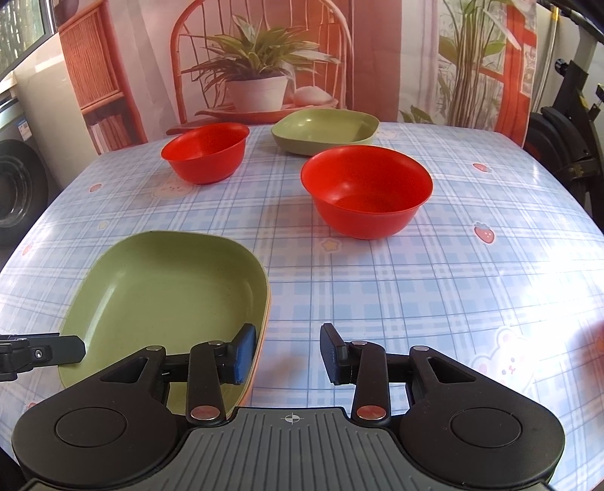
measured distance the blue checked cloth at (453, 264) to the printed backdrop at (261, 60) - 58 cm
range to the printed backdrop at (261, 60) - 51 cm
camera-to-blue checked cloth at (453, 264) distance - 22 cm
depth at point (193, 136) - 36 cm
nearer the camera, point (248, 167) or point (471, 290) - point (471, 290)
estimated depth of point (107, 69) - 48 cm
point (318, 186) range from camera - 26 cm
